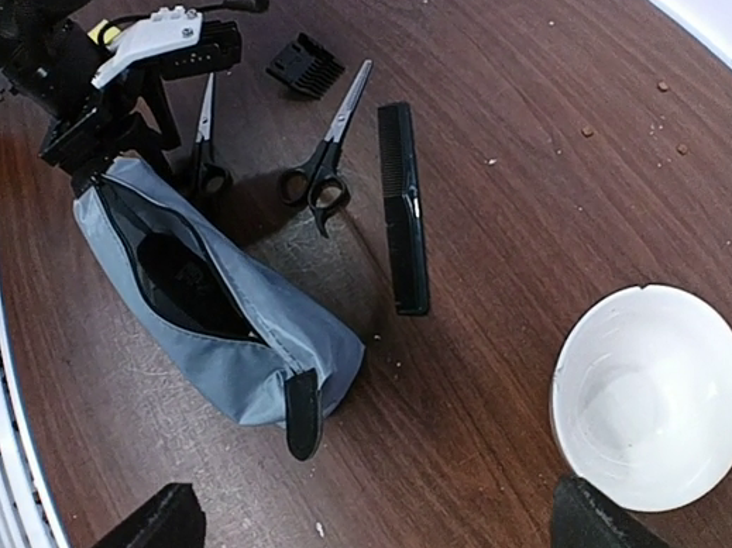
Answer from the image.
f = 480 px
I'd like to know which is nearer the camera: the spot at pixel (687,283) or the spot at pixel (666,45).
[A] the spot at pixel (687,283)
[B] the spot at pixel (666,45)
[A]
Out of the bowl located at (650,395) and the spot at pixel (712,340), which is closer in?
[A] the bowl located at (650,395)
[B] the spot at pixel (712,340)
[B]
Find the depth of the spot at pixel (375,340).
[A] 11.7 inches
[B] 24.0 inches
[A]
Quick sanity check: the spot at pixel (285,519) more than 20 inches out from the camera?
[A] No
[B] Yes
[A]
What is the depth value of the spot at pixel (635,388)?
[A] 10.0 inches
[B] 6.3 inches
[A]
what depth is the spot at pixel (471,182) at
[A] 34.7 inches
[B] 21.2 inches
[C] 13.0 inches
[D] 7.9 inches
[C]
Judging from the image, how far is the bowl located at (650,395) from the spot at pixel (666,45)?
[A] 13.2 inches
[B] 19.2 inches
[A]
